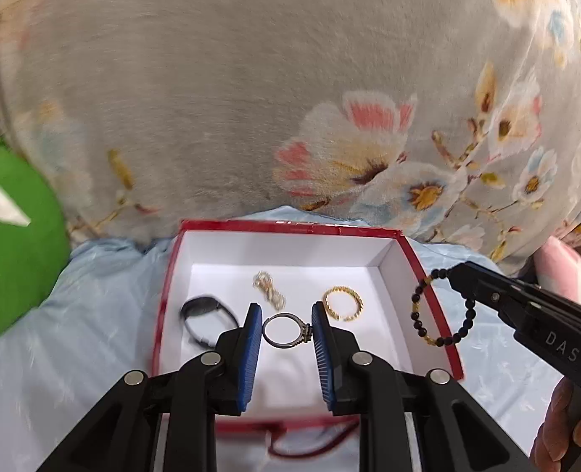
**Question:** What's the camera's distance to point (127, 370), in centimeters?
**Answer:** 23.9

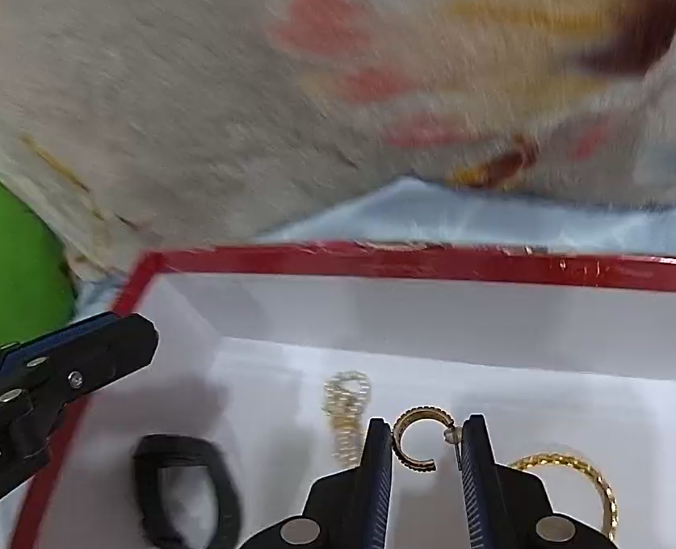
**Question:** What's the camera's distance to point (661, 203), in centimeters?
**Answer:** 19.3

